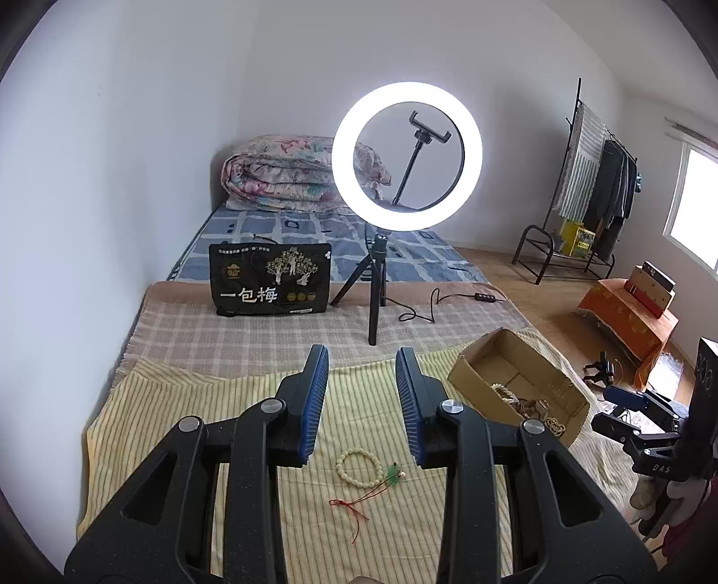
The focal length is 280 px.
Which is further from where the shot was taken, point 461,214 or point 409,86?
point 461,214

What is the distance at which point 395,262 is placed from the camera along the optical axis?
2.898 ft

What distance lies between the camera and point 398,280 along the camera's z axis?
77.6 cm

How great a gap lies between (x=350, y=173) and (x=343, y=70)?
4.445 ft

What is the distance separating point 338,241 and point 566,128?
2391 mm

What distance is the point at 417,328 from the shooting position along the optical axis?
57.8 cm

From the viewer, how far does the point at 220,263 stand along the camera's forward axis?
1.504ft

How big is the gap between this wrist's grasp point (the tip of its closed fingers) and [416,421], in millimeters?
61

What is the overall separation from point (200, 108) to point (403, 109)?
2.339 feet

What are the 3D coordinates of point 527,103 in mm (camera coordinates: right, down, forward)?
(1300, -1393, 1510)

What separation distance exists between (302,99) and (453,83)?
97.7 cm

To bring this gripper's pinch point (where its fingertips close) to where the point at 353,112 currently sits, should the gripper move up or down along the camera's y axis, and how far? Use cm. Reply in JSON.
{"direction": "up", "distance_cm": 27.6}

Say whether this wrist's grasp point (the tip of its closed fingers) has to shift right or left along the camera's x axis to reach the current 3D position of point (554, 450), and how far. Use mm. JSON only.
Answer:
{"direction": "right", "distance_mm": 52}

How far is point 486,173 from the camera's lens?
1.79 m

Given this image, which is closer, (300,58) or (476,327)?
(476,327)

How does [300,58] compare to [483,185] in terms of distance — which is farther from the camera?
[483,185]

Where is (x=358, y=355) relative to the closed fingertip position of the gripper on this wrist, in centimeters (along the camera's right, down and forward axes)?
(-0.3, 9.1, 35.1)

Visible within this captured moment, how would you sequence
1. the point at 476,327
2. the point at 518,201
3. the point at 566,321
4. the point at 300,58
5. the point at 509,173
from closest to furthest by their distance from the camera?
the point at 476,327
the point at 300,58
the point at 566,321
the point at 509,173
the point at 518,201

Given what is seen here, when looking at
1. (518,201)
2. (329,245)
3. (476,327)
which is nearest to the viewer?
(329,245)

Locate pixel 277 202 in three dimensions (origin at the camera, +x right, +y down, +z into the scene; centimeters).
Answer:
(-35.0, -34.1, 109.5)

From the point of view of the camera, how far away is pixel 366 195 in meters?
0.43

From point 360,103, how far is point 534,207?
233.9 centimetres

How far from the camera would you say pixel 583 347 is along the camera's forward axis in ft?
3.81

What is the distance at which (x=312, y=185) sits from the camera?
1116mm

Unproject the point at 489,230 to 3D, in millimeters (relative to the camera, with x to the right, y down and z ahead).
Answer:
(1058, -436, 2069)

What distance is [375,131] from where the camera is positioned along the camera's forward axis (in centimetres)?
149.6

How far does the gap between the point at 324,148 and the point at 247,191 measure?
359mm
